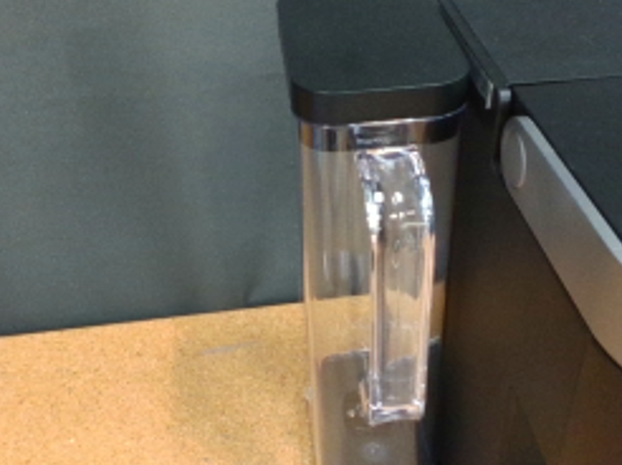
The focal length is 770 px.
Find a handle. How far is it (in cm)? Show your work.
Pixel: (398, 203)
Endpoints: (370, 285), (431, 284)
Apparent size = sqrt((431 - 370)^2 + (285 - 284)^2) = 61 px
Physical size ≈ 2.6 cm
Depth = focal length * physical size / apparent size = 770 * 2.6 / 61 = 32.8 cm
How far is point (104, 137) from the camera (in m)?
0.566
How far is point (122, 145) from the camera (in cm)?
57.2
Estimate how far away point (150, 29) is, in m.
0.527
